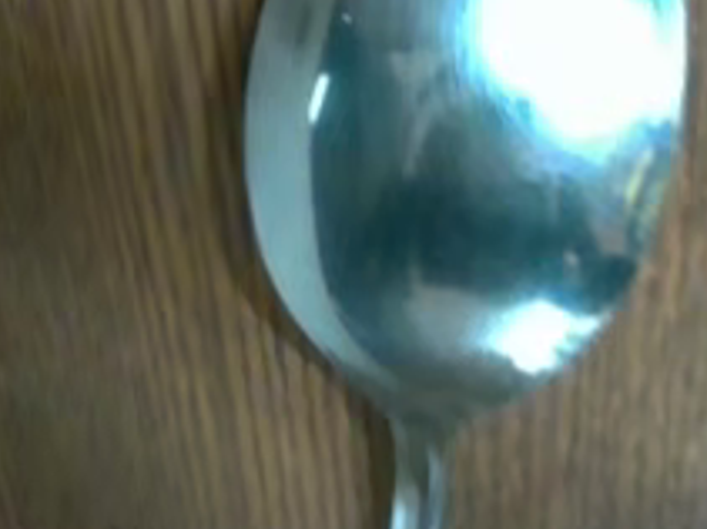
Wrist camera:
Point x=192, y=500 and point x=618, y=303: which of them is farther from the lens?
point x=192, y=500

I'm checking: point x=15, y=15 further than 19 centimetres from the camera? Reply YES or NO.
NO

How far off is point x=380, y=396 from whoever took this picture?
12.7 centimetres

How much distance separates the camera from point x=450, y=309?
11.6 centimetres

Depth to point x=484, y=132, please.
10.8 centimetres

